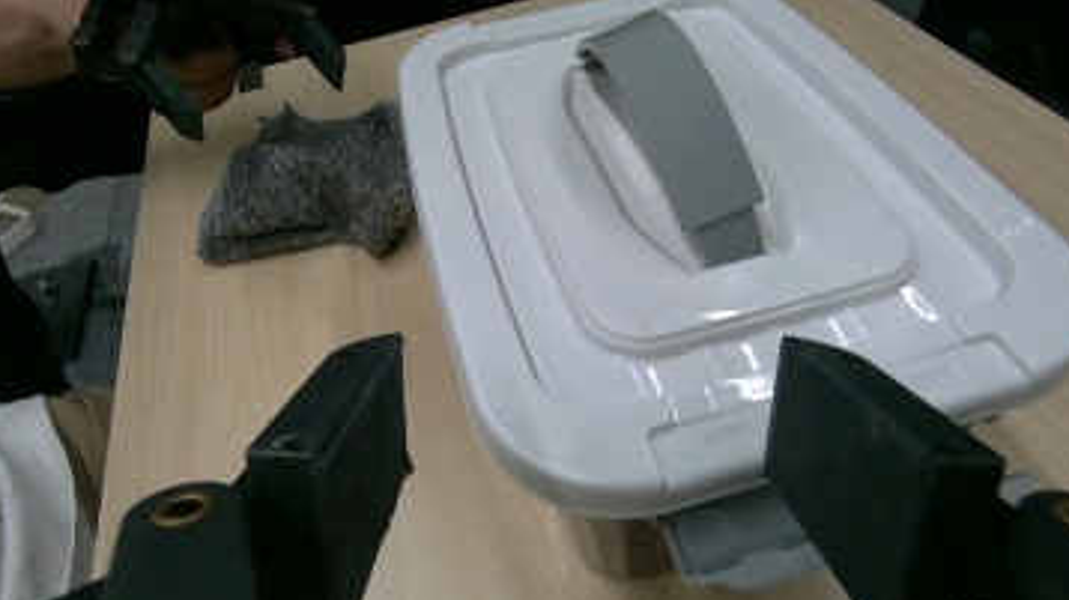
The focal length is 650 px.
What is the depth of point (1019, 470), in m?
0.273
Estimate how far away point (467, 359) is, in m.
0.173
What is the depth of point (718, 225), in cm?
18.2
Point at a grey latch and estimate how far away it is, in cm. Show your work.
Location: (649, 61)
Edges: (620, 24), (758, 252)
Size in pixels = sqrt((758 - 620)**2 + (252 - 24)**2) = 267 px
True size ~ 8.1 cm
Distance from the camera = focal length * true size / size in pixels = 650 * 8.1 / 267 = 19.7 cm
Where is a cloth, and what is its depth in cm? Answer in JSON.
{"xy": [312, 189], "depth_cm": 39.9}
